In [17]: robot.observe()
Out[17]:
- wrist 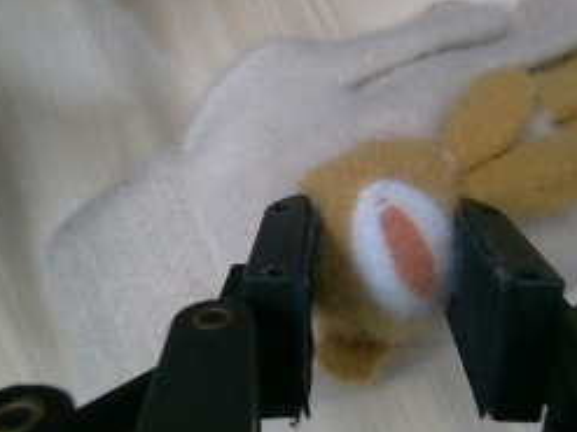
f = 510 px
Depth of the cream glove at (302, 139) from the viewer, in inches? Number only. 3.9
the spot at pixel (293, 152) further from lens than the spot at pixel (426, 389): No.
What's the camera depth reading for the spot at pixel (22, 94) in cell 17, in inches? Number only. 7.6
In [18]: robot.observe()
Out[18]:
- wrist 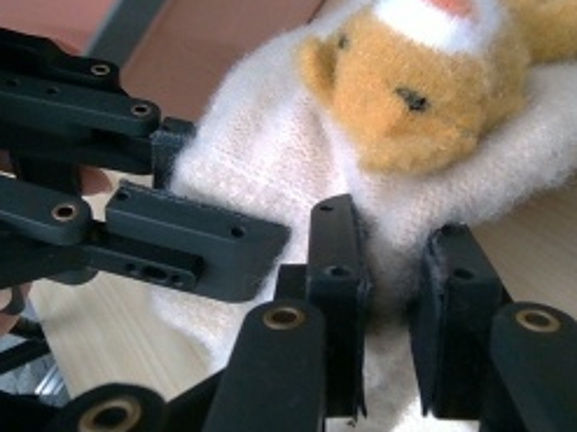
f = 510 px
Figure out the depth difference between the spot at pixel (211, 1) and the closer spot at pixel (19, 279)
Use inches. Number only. 3.7
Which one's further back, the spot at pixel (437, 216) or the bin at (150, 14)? bin at (150, 14)
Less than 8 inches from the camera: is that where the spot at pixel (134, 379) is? No.
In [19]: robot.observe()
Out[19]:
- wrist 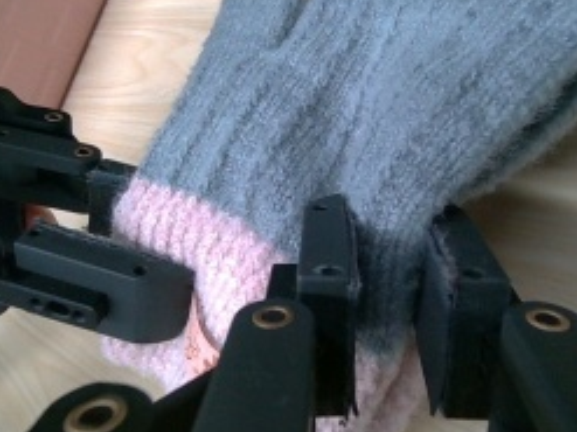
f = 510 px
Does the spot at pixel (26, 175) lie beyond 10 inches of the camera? No.
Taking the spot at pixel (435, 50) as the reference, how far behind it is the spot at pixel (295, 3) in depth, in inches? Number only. 1.8
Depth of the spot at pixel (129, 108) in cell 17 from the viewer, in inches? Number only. 7.4
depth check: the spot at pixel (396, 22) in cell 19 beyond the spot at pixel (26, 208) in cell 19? No.
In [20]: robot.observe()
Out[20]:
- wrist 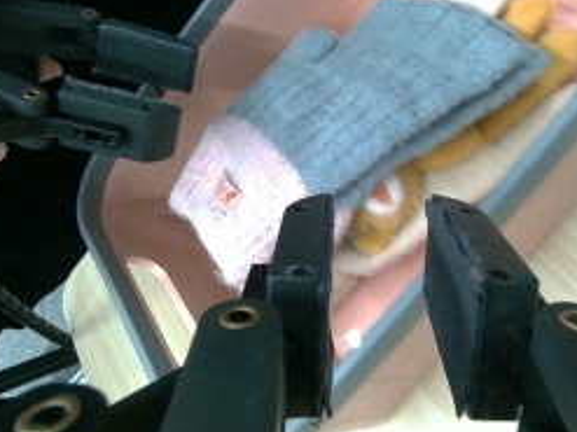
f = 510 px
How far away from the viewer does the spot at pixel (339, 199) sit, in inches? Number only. 7.7
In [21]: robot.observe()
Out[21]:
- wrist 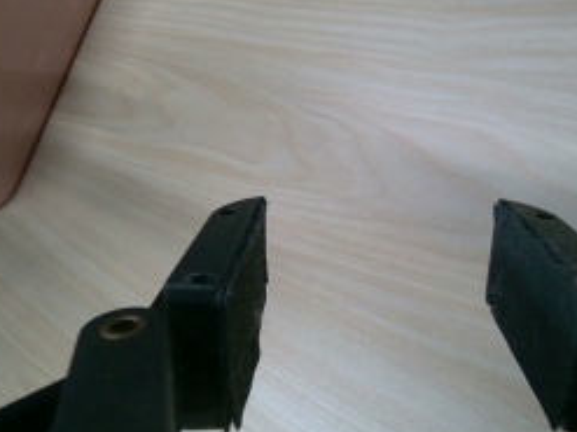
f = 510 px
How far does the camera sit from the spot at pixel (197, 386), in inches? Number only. 3.0
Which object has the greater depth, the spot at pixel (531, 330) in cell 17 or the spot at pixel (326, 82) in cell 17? spot at pixel (326, 82) in cell 17
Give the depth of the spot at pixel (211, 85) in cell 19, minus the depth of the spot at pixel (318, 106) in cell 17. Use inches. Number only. 1.2
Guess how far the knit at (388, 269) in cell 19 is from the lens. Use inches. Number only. 3.6
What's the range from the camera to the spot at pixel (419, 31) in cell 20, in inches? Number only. 8.6
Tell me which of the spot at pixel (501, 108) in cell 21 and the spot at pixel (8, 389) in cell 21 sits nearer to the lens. spot at pixel (501, 108) in cell 21
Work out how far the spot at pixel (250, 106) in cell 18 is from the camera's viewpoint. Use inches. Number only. 5.3
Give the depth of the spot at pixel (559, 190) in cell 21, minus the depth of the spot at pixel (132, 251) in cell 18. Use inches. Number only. 1.6
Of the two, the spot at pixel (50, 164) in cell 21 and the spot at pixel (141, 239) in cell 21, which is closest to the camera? spot at pixel (141, 239) in cell 21
